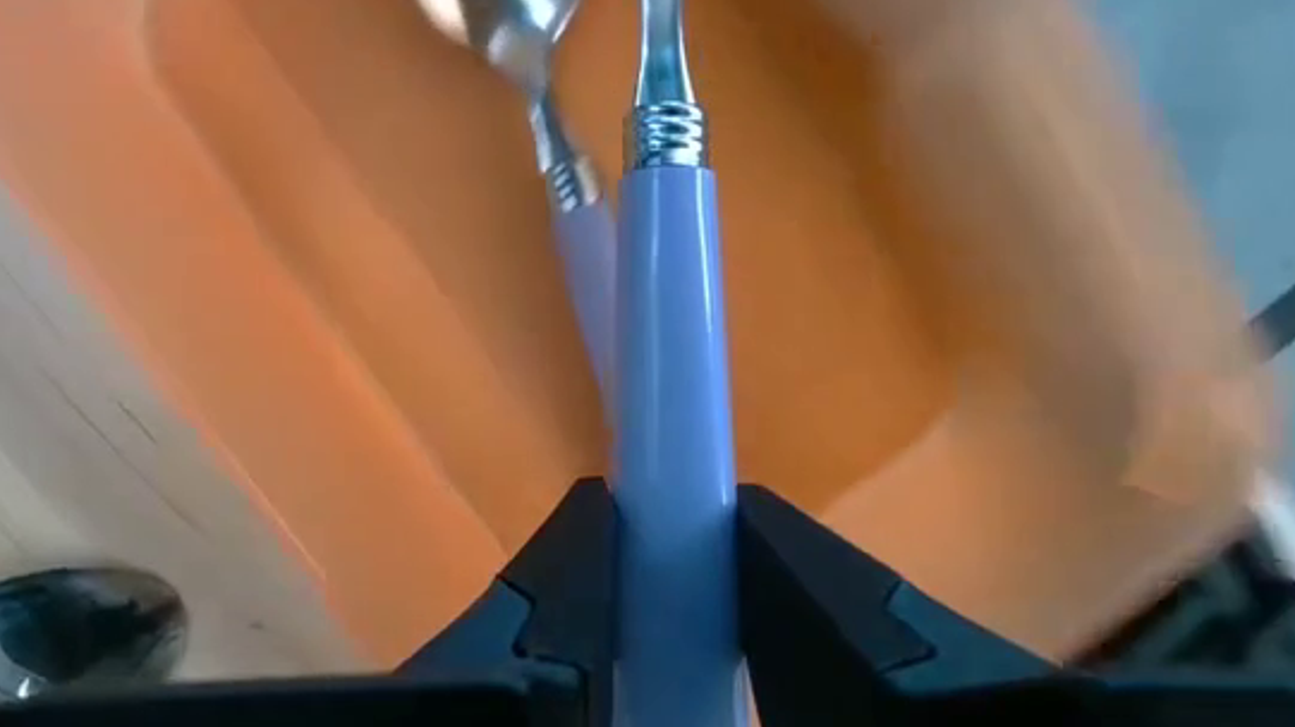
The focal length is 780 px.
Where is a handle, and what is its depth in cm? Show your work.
Location: (681, 701)
Endpoints: (616, 490), (733, 486)
Size in pixels = sqrt((733 - 616)^2 + (490 - 486)^2) = 117 px
Physical size ≈ 1.4 cm
Distance from the camera = focal length * physical size / size in pixels = 780 * 1.4 / 117 = 9.3 cm
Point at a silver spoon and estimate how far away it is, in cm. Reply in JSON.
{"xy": [68, 627], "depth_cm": 15.5}
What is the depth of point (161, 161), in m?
0.151
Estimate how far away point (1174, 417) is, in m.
0.127
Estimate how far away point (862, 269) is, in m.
0.170
